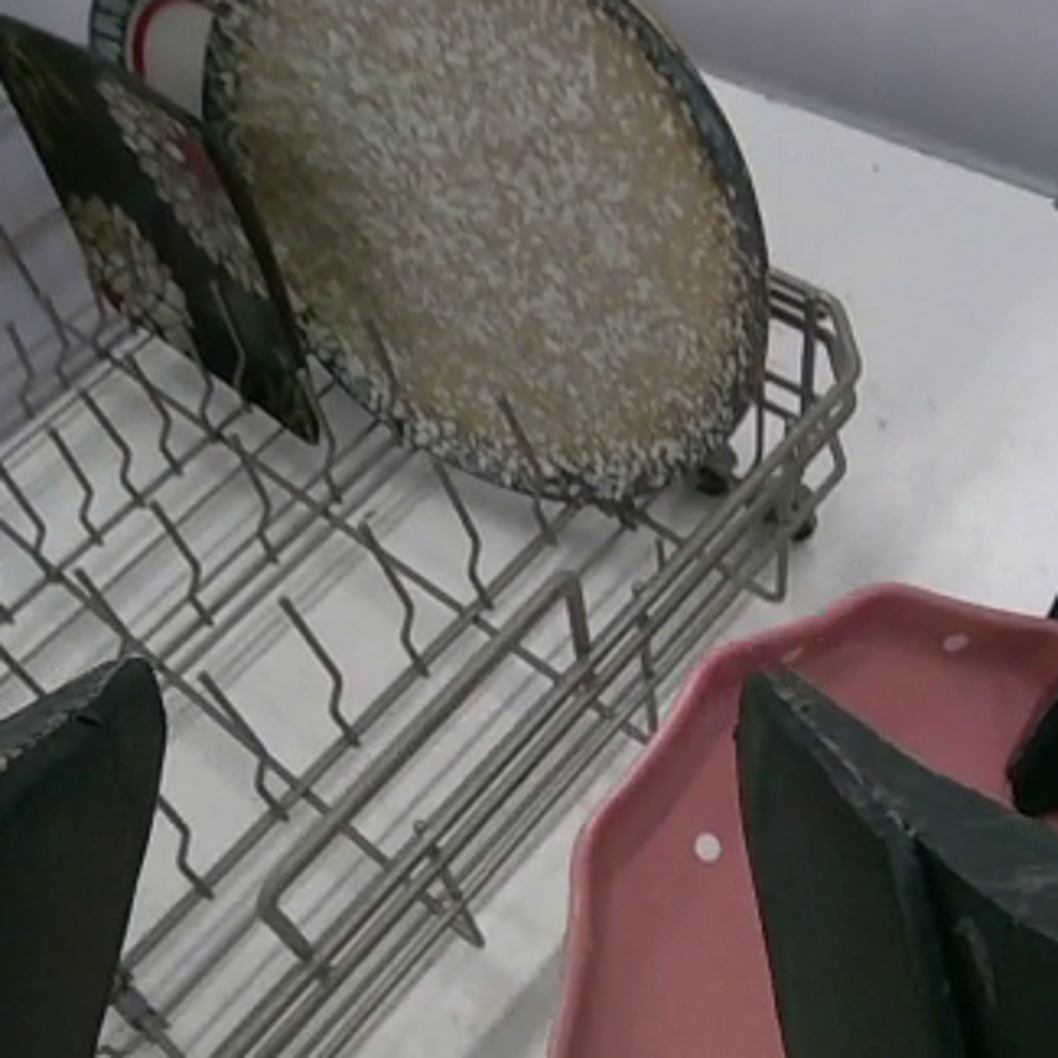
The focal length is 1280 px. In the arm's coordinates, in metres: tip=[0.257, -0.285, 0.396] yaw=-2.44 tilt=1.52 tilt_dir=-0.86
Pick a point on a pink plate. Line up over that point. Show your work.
Pink plate: pixel (678, 994)
Where the gripper would land: (569, 1039)
Gap right in the picture ≈ 0.022 m
Gap up in the picture ≈ 0.015 m
Picture right, in the arm's axes = (cos(yaw), sin(yaw)) = (cos(-2.44), sin(-2.44)) = (-0.764, -0.645)
Picture up, in the arm's axes = (-sin(yaw), cos(yaw)) = (0.645, -0.764)
Move = gap right × picture right + gap up × picture up = 0.022 × (-0.764, -0.645) + 0.015 × (0.645, -0.764) = (-0.007, -0.026) m
New position = tip + move = (0.257, -0.285) + (-0.007, -0.026) = (0.250, -0.311) m
Length of the move = √((-0.007)² + (-0.026)²) = 0.027 m
Lined up before moving (within 0.02 m)? 0.027 ≥ 0.02, so no
